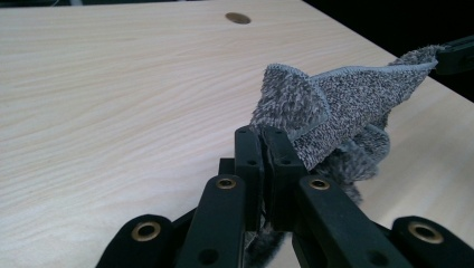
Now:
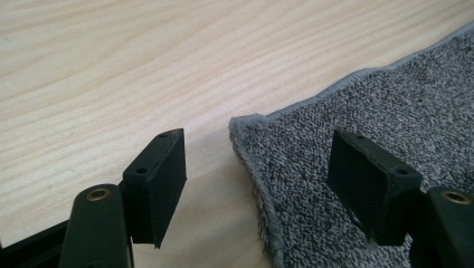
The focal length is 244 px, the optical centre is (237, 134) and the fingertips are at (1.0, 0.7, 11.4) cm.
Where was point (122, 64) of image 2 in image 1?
[87, 120]
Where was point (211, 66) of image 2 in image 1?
[146, 122]
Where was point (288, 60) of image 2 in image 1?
[196, 120]
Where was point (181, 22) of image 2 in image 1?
[129, 97]
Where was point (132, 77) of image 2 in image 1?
[93, 128]
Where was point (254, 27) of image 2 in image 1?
[176, 100]
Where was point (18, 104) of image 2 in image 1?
[11, 144]
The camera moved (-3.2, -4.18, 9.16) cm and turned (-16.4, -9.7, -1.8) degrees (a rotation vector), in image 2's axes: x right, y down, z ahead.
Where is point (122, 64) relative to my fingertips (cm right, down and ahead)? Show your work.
In image 1: (87, 120)
Lens distortion: small, but the shift is too small to rely on once the turn is undone
Depth: about 14.6 cm
Right of the camera = (x - centre x) * depth / focal length = (122 - 237) * 14.6 / 244 = -6.9 cm
Down from the camera = (y - centre y) * depth / focal length = (64 - 134) * 14.6 / 244 = -4.2 cm
From the fingertips = (right, down, depth) - fingertips = (-6.9, -4.2, 14.6) - (1.0, 0.7, 11.4) = (-7.9, -4.9, 3.2) cm
Between the fingers? no
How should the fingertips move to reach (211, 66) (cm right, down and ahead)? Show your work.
In image 1: (146, 122)
Lens distortion: small
Without the rotation = (146, 122) rotated by (16.4, 9.7, 1.8) degrees = (189, 49)
Disparity in x = 189 - 211 = -22 px
Pixels from centre = 189 - 237 = -48 px
Depth = (focal length * move right - pixels from centre * move ahead) / disparity = (244 * (-3.2) - (-48) * 9.16) / (-22) = (-780.8 - (-439.68)) / (-22) = -341.12 / (-22) = 15.5 cm
Right of the camera = (x - centre x) * depth / focal length = (211 - 237) * 15.5 / 244 = -1.7 cm
Down from the camera = (y - centre y) * depth / focal length = (66 - 134) * 15.5 / 244 = -4.3 cm
From the fingertips = (right, down, depth) - fingertips = (-1.7, -4.3, 15.5) - (1.0, 0.7, 11.4) = (-2.7, -5.0, 4.1) cm
Between the fingers? no
